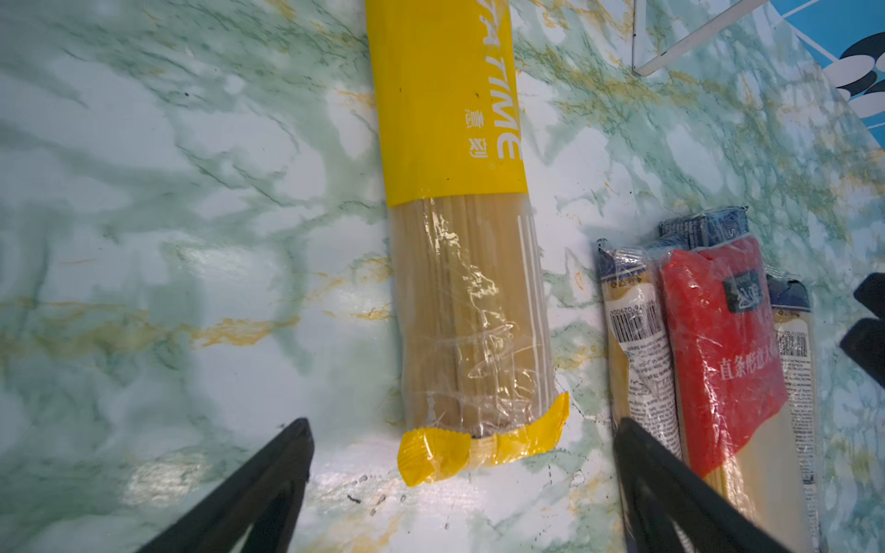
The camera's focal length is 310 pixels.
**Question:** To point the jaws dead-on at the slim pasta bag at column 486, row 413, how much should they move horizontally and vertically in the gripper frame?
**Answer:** right: 13 mm, then down: 34 mm

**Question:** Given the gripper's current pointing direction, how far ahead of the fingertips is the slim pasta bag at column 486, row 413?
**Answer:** 34 mm

